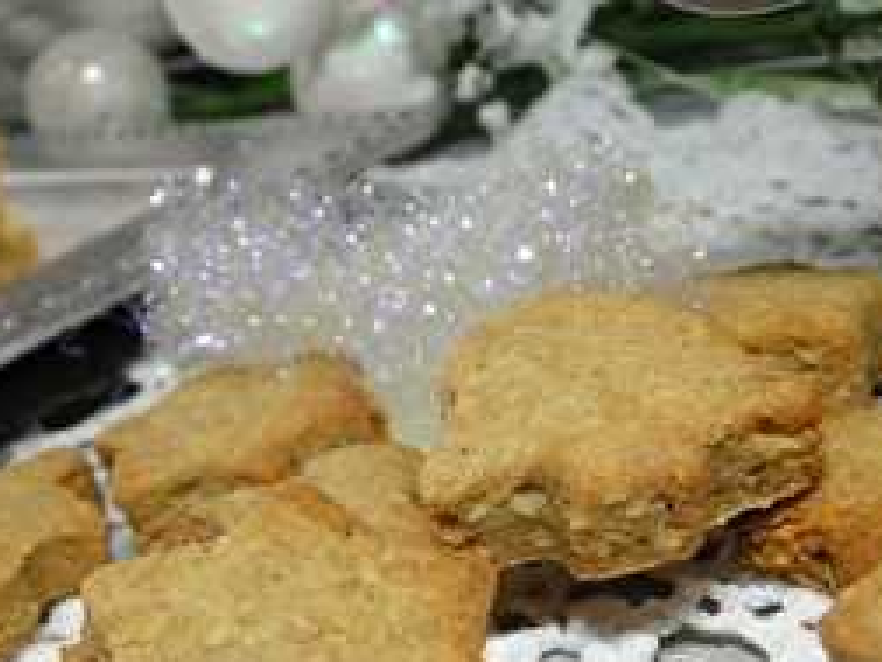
What's the white bauble ornament at (96,85)'s width?
Answer: 1.0 inches.
If I drew a straight line from the silver tinsel decoration at (393,260) to the white bauble ornament at (96,85), how long would it be?
Answer: 5.1 inches.
Given the white bauble ornament at (96,85) and the silver tinsel decoration at (393,260), return the one closer to the camera.
Answer: The silver tinsel decoration.
